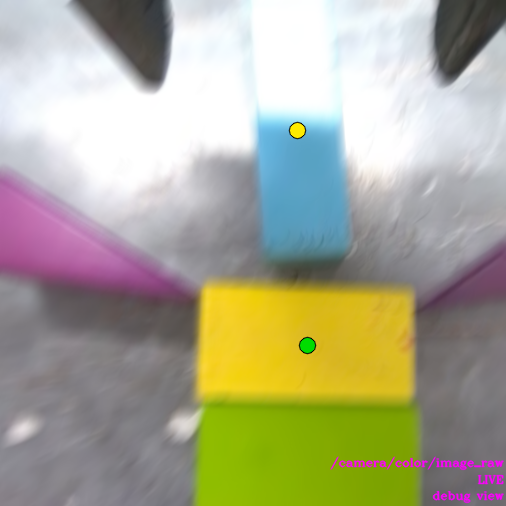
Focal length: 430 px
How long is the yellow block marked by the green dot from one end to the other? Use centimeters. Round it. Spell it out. six centimetres
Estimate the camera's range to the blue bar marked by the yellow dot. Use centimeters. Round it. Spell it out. fourteen centimetres
